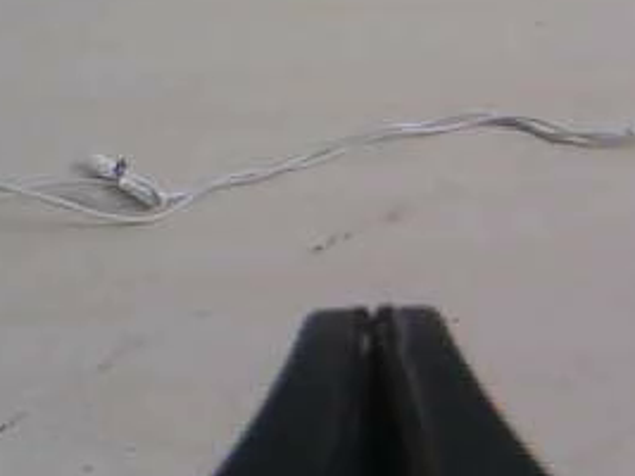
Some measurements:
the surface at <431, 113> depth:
44.3 cm
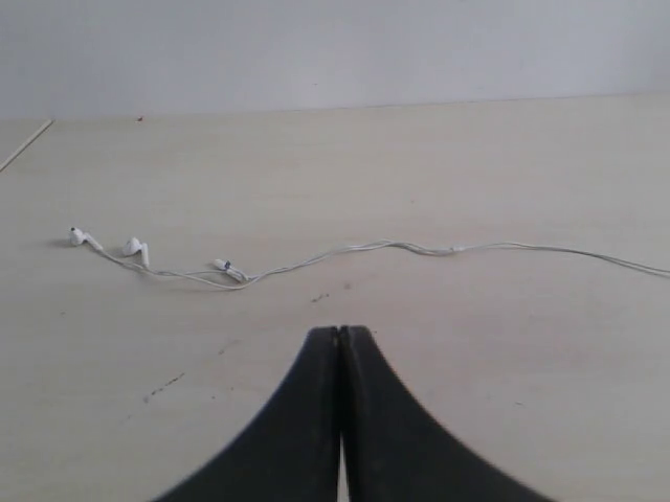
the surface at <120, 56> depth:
64.4 cm
